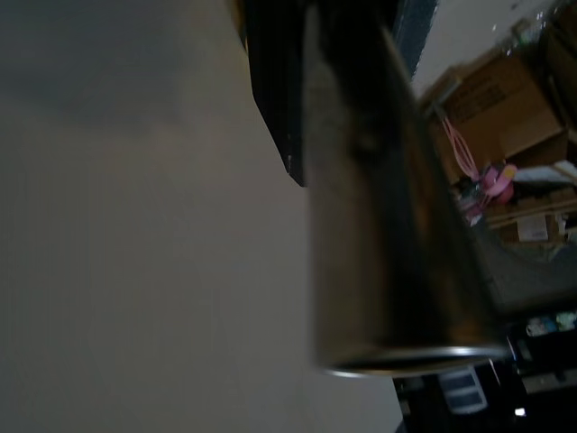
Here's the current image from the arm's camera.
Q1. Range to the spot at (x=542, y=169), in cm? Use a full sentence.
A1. The camera is separated from the spot at (x=542, y=169) by 100.3 cm.

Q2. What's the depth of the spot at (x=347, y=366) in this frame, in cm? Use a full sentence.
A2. The distance from the camera to the spot at (x=347, y=366) is 4.8 cm.

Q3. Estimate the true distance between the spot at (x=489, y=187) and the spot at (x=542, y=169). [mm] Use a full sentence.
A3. In the real scene, the spot at (x=489, y=187) and the spot at (x=542, y=169) are separated by 143 mm, point to point.

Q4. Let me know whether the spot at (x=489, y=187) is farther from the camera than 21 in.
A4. yes

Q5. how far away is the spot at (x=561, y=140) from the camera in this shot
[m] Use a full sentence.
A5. In this image, the depth of the spot at (x=561, y=140) is roughly 0.958 m.

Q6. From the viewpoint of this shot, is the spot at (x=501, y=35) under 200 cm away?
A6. yes

